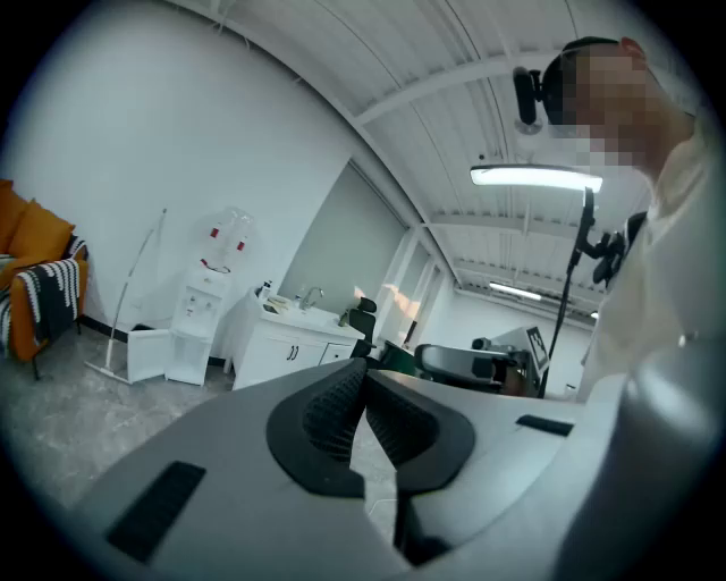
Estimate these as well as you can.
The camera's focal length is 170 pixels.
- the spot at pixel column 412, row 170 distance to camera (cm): 201.4
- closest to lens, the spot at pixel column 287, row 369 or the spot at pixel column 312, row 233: spot at pixel column 287, row 369
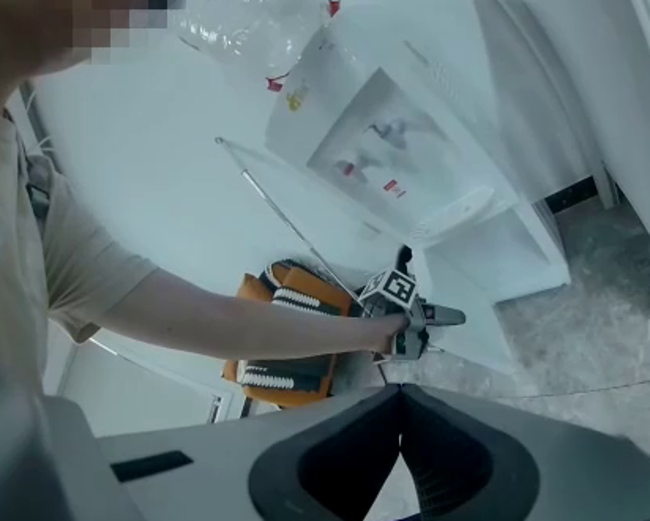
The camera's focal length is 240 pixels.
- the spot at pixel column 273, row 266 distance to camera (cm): 138.4
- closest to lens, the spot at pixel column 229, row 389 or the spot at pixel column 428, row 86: spot at pixel column 428, row 86
